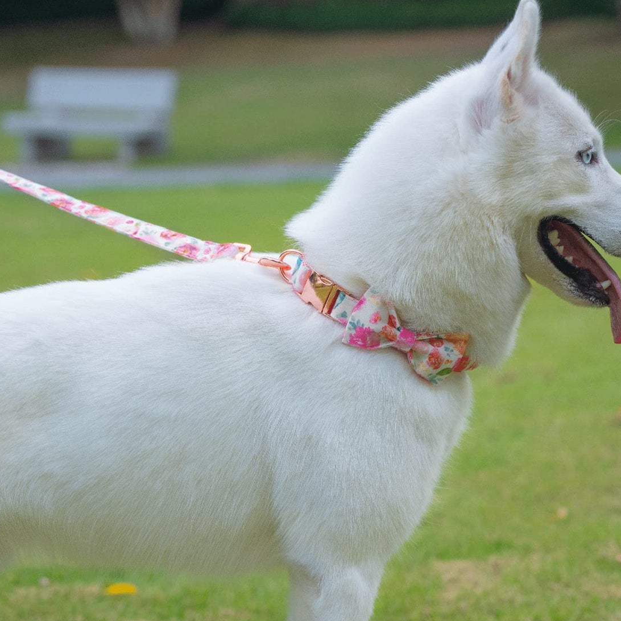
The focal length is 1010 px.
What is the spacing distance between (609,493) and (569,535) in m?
0.49

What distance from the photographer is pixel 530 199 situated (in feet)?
7.82

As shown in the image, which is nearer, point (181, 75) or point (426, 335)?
point (426, 335)

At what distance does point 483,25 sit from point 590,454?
26.5m

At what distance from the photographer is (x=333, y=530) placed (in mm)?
2385

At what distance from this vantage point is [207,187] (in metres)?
12.9

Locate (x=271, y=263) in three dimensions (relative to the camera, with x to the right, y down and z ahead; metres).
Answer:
(-0.10, -0.12, 2.64)

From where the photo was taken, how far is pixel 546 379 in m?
5.99

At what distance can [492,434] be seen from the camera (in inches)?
205

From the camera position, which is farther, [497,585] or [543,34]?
[543,34]

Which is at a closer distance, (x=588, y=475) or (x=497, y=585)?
(x=497, y=585)

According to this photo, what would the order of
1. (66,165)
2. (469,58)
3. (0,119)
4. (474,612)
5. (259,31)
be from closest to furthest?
(474,612), (66,165), (0,119), (469,58), (259,31)

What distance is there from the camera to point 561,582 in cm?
380

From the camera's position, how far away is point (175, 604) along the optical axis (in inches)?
148

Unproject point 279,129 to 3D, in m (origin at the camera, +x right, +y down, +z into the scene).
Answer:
(-0.60, -3.51, 19.63)

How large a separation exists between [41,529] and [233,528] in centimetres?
45

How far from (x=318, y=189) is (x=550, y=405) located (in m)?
7.51

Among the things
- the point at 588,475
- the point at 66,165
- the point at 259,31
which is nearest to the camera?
the point at 588,475

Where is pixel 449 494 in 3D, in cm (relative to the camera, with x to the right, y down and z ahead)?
(63, 83, 458)

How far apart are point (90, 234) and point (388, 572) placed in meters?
6.70

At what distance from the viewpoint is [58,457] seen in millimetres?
2289

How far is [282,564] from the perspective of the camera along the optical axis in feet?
8.46

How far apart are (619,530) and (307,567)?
84.6 inches
